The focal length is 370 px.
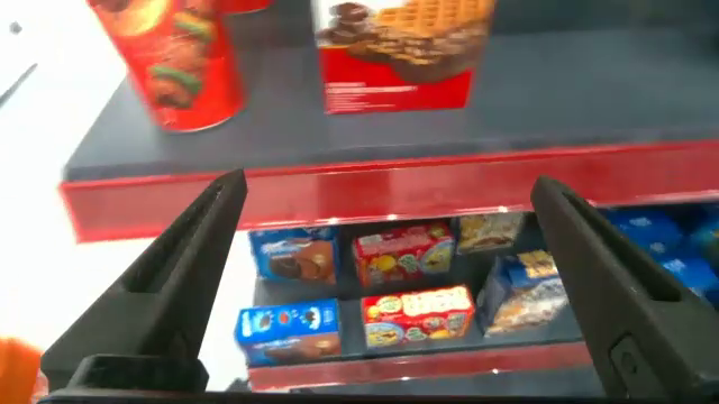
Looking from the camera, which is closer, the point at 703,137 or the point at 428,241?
the point at 703,137

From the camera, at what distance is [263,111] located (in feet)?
0.830

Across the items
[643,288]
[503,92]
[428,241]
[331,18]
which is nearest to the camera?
[643,288]

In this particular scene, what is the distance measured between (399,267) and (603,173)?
347 mm

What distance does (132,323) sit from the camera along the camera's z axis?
0.070 metres

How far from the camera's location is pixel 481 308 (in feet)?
1.641

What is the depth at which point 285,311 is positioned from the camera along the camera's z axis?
46.7 centimetres

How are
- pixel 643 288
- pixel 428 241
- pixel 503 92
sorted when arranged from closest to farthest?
1. pixel 643 288
2. pixel 503 92
3. pixel 428 241

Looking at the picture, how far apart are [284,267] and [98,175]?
1.176ft

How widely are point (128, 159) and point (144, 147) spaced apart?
12 mm

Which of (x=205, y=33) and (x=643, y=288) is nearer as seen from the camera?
(x=643, y=288)

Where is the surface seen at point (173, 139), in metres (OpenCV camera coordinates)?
(-0.119, -0.043, 0.234)

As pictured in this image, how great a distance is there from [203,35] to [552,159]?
0.729 feet

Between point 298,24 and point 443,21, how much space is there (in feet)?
0.600

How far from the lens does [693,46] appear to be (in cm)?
31.0

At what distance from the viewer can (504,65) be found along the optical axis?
289 mm

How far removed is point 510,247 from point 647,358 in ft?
1.880

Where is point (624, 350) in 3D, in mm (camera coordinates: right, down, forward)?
(58, 32, 80)

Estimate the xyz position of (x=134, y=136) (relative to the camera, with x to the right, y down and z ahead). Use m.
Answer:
(-0.146, -0.046, 0.237)

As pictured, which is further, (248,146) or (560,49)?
(560,49)

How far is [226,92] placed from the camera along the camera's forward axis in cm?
23.7

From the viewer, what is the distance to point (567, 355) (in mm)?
554

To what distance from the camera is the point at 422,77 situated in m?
0.231
